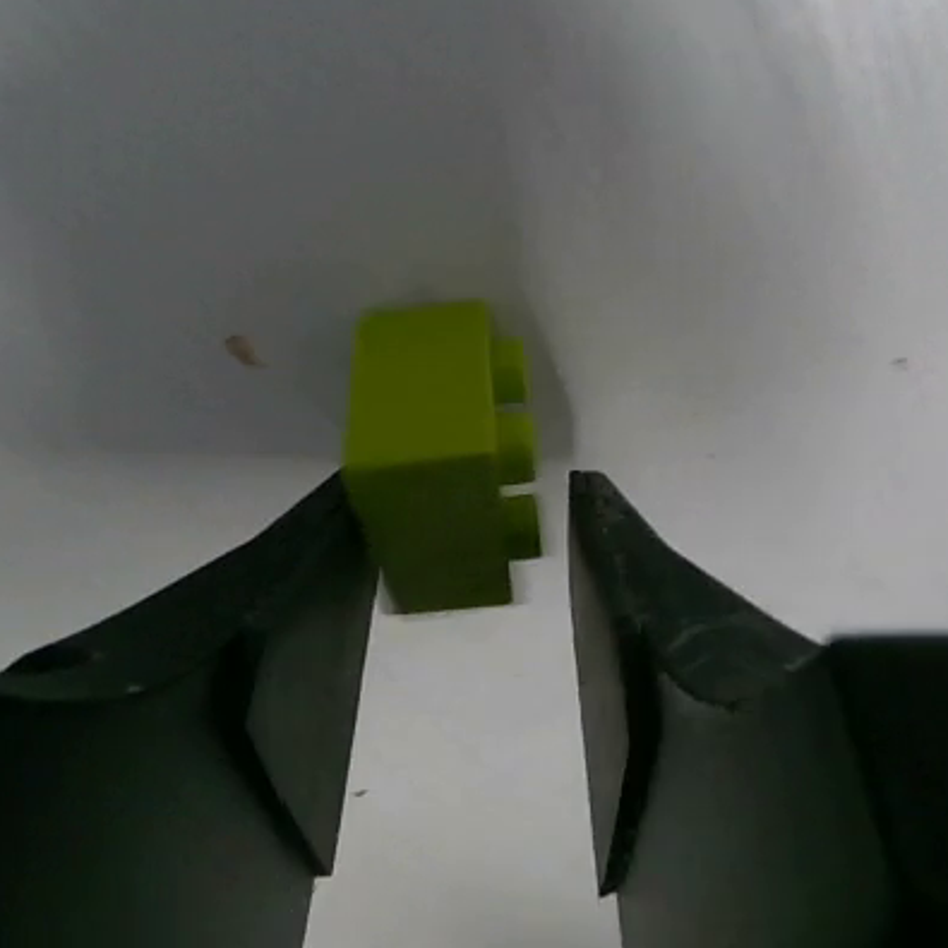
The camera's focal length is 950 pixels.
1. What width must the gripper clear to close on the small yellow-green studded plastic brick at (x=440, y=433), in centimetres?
2.6
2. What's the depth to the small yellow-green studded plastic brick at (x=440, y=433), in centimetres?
12.0
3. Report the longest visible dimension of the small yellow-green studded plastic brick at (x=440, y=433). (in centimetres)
4.4
